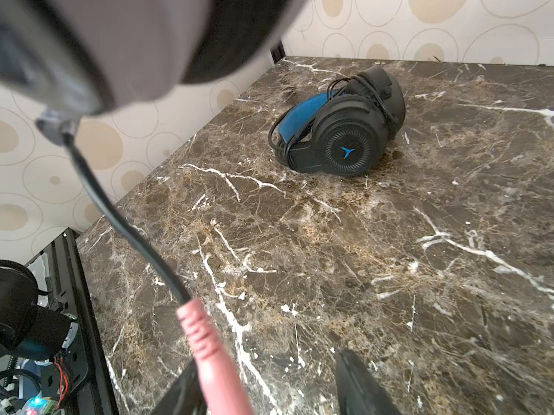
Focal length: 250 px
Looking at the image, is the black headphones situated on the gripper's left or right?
right
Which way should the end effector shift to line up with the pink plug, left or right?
left
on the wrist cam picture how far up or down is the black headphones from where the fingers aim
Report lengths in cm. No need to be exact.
up: 5
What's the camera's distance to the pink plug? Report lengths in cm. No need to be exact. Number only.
7
